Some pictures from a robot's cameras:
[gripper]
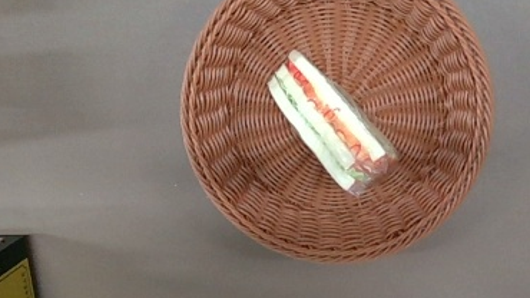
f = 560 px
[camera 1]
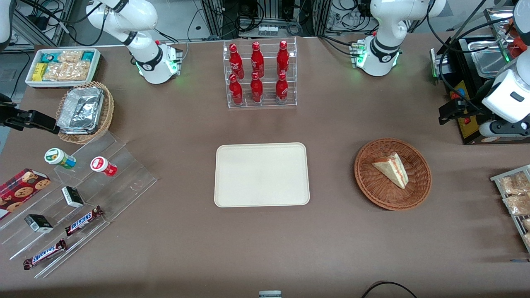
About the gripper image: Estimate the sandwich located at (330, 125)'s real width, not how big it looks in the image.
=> Roughly 5.5 centimetres.
